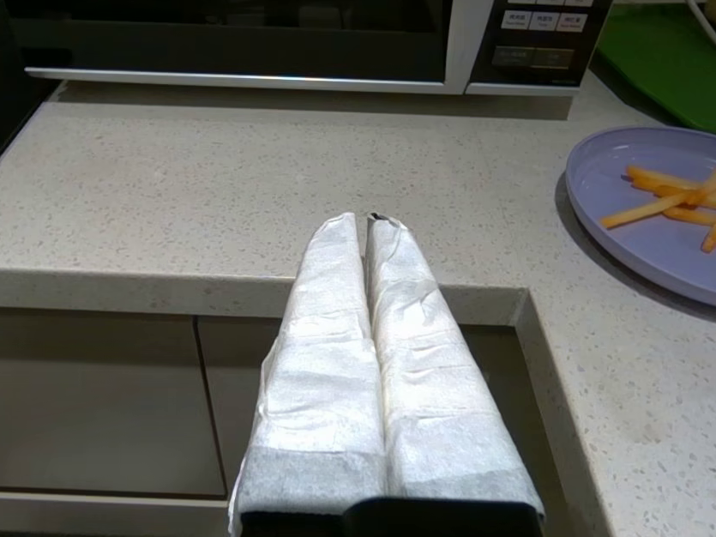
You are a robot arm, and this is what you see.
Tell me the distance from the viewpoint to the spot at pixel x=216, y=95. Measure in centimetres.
47.9
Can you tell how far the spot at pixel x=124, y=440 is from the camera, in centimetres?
51.5
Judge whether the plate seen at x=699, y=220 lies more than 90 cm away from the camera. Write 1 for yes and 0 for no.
0
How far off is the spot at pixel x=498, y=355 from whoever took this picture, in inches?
16.0
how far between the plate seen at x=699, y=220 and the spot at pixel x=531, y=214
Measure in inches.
4.6
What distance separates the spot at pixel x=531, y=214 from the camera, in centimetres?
40.5
